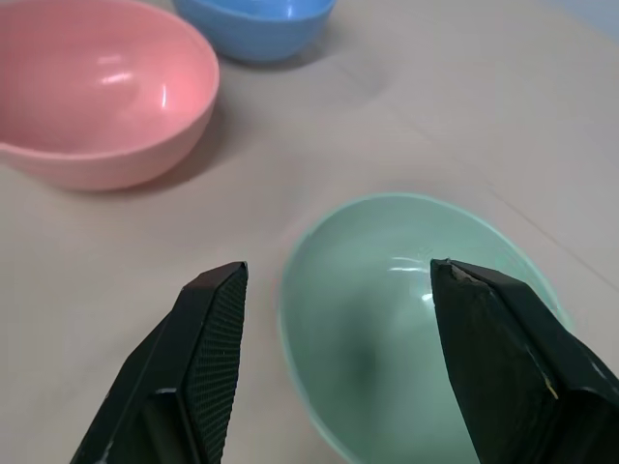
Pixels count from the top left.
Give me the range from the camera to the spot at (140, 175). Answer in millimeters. It's 198 millimeters away.
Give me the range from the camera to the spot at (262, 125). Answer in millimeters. It's 273 millimeters away.
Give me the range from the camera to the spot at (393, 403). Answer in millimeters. It's 179 millimeters away.
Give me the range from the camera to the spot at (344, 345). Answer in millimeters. It's 189 millimeters away.
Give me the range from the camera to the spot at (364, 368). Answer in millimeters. It's 187 millimeters away.
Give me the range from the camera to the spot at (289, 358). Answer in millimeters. It's 145 millimeters away.
